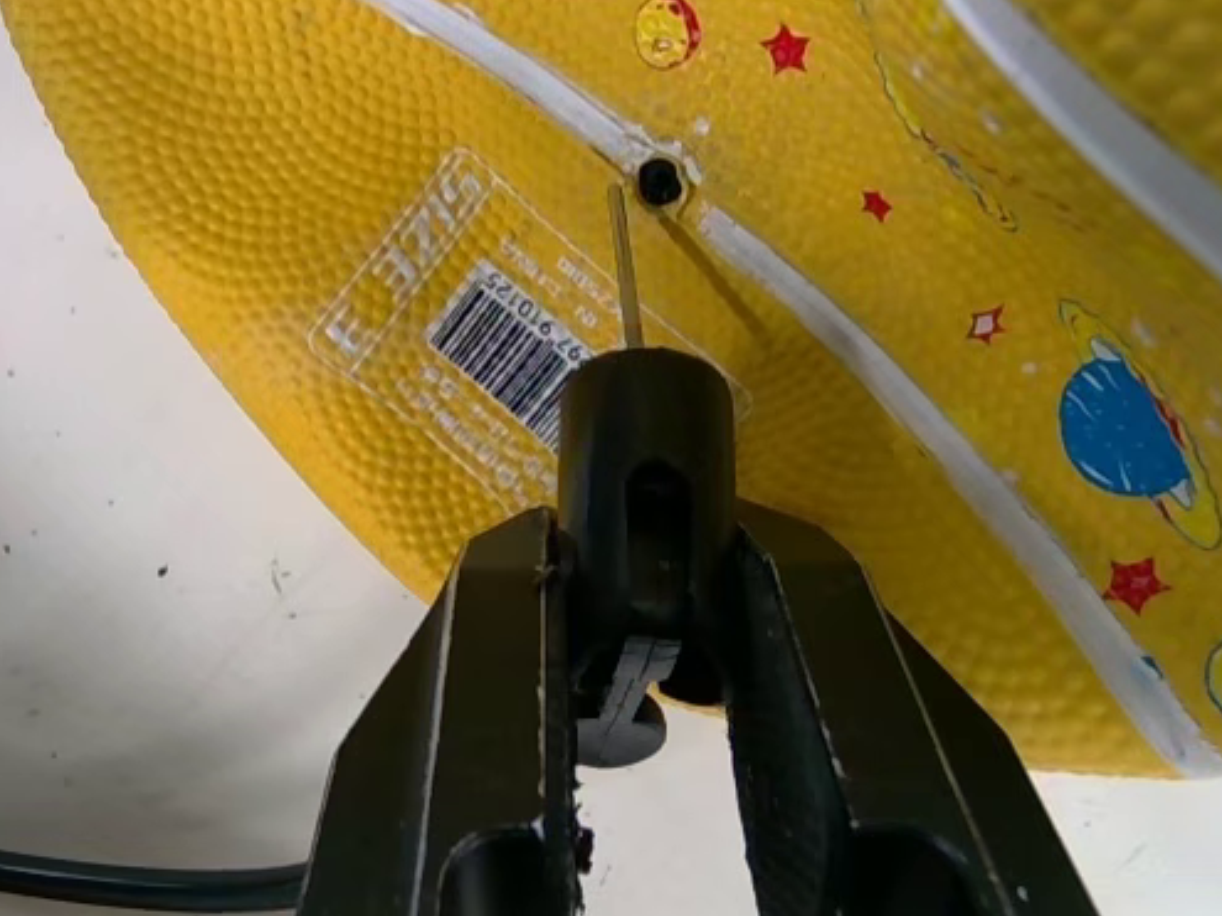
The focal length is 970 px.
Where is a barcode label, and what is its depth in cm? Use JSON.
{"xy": [497, 334], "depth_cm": 12.3}
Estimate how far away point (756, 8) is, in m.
0.100
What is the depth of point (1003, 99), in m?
0.063
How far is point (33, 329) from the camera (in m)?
0.195
